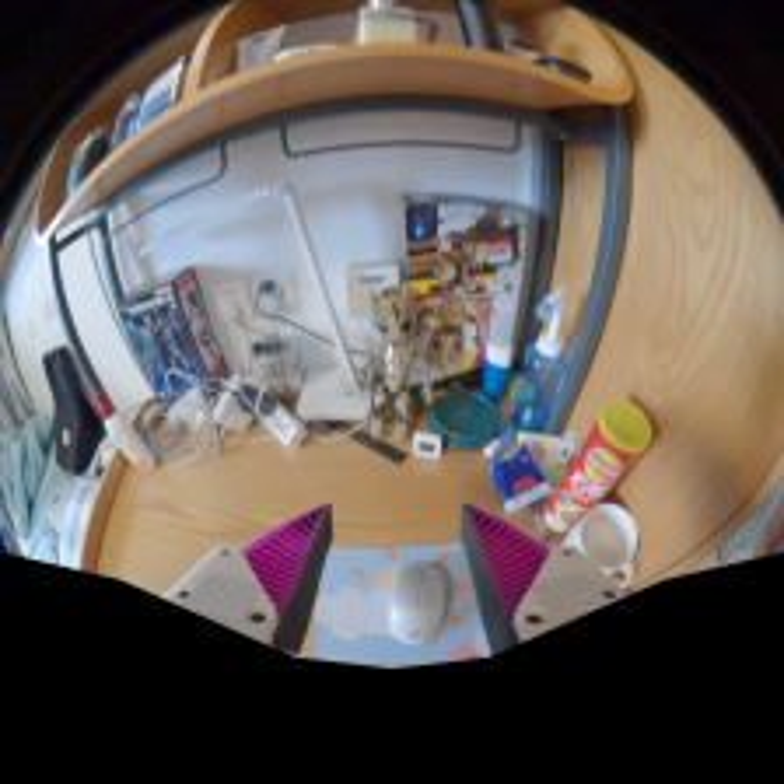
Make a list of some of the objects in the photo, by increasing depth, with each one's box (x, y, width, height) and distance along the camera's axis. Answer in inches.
- red chip can: [542, 399, 109, 137], 9.3 in
- white computer mouse: [388, 564, 60, 80], 10.6 in
- white mug: [564, 504, 73, 84], 11.9 in
- light blue mouse pad: [315, 542, 175, 123], 12.6 in
- blue bottle with white cap: [511, 287, 56, 143], 16.6 in
- blue snack packet: [486, 441, 67, 70], 17.1 in
- small white digital thermometer: [413, 430, 28, 28], 19.0 in
- white power strip: [228, 378, 80, 70], 19.1 in
- blue bottle with white cap: [483, 343, 28, 59], 19.3 in
- teal round container: [430, 388, 70, 64], 20.2 in
- white desk lamp: [140, 182, 231, 238], 23.0 in

